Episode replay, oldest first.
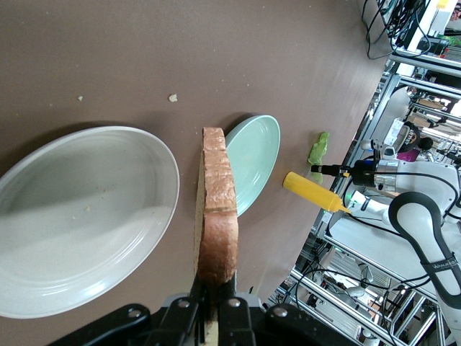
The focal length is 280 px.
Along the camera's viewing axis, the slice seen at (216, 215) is 0.13 m out.
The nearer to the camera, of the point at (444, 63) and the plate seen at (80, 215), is the plate seen at (80, 215).
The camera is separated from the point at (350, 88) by 0.88 m.
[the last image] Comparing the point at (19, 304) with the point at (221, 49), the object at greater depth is the point at (221, 49).
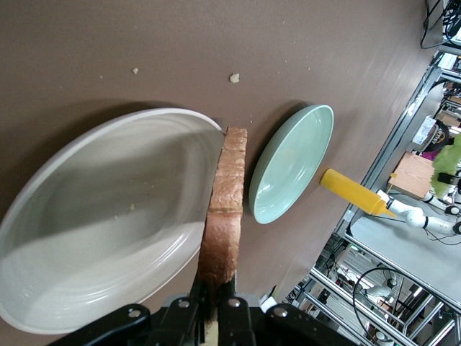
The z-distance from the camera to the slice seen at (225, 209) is 0.14 m.
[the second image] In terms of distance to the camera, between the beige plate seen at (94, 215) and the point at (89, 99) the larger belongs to the beige plate seen at (94, 215).
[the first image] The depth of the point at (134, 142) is 0.27 m.
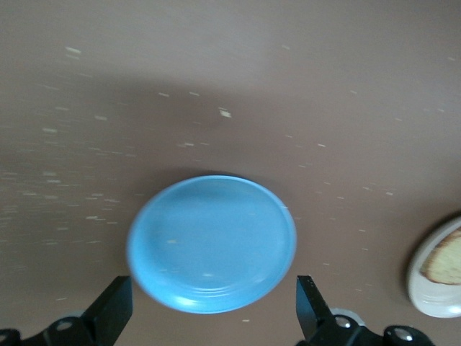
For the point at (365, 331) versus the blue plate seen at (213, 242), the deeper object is the blue plate seen at (213, 242).
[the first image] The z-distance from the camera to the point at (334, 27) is 0.57 m.
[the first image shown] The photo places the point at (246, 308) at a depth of 0.11 m.
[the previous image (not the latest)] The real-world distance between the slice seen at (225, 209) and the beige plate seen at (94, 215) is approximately 0.12 m.
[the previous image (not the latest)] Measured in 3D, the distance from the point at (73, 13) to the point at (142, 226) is 0.17 m.
